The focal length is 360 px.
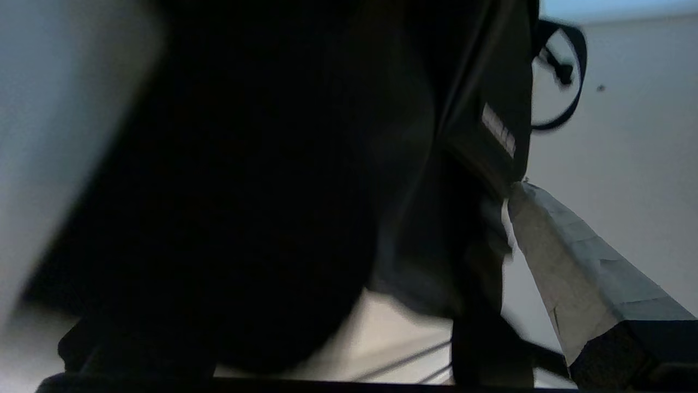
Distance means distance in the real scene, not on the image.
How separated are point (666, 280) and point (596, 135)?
208 millimetres

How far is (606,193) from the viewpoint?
0.481 meters

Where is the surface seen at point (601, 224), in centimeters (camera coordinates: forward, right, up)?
(47.8, 34.1, -3.2)

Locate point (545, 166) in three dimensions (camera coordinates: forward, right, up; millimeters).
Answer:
(538, 296, 52)

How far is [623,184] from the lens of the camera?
1.545 feet

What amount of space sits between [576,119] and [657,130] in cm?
9.6

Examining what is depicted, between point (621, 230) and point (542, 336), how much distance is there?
0.584ft

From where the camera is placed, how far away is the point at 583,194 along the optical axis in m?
0.498

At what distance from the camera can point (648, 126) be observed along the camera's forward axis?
0.467 m

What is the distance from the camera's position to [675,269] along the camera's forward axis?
1.379ft

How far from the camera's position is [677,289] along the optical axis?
0.417m

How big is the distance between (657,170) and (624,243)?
10.3 centimetres

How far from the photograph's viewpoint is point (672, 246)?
427 mm

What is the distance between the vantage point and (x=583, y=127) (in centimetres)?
51.7

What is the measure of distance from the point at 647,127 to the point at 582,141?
0.244 ft

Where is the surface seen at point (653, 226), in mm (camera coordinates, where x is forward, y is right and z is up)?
(442, 380, -33)

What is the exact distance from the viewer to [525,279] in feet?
1.716

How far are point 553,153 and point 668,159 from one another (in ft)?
0.436
